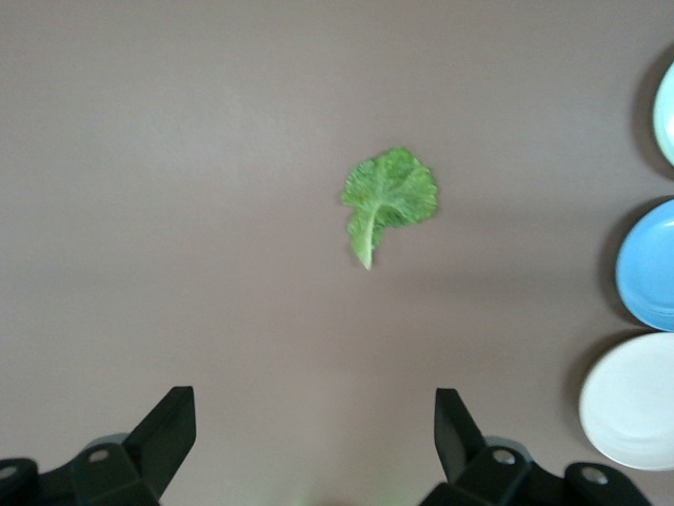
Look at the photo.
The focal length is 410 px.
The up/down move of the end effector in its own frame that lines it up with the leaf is 5 inches up.
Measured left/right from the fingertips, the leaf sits 3 inches right.
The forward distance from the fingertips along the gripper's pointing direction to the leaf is 17 inches.
